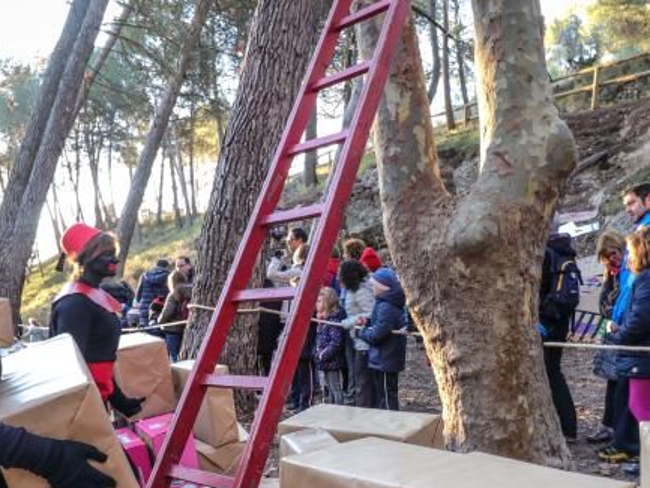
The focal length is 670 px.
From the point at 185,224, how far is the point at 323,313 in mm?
30995

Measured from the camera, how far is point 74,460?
1.65m

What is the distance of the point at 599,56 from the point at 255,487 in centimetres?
3936

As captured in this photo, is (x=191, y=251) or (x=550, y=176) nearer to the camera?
(x=550, y=176)

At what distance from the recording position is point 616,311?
4949mm

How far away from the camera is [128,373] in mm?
4144

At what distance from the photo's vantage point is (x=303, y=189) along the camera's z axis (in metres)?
21.0

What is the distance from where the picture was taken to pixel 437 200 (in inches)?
138

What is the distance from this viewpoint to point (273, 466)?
437 cm

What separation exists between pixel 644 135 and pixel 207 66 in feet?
30.3

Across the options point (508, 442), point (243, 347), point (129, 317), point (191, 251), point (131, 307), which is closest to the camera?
point (508, 442)

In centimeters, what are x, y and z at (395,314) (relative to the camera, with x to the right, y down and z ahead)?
(61, 62, 573)

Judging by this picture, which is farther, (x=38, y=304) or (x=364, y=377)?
(x=38, y=304)

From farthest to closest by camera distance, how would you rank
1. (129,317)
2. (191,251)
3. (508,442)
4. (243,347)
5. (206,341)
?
(191,251) → (129,317) → (243,347) → (508,442) → (206,341)

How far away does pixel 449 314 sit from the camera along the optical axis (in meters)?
3.27

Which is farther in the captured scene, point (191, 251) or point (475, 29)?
point (191, 251)

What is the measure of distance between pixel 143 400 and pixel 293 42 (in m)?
3.11

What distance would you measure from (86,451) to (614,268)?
4863 millimetres

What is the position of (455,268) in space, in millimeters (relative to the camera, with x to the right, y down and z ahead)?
(633, 124, 3230)

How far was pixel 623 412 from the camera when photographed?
4566 millimetres

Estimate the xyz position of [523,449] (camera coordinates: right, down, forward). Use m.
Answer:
(0.95, 0.99, 3.12)

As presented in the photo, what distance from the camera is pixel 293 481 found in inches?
65.8

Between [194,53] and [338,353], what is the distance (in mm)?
6040
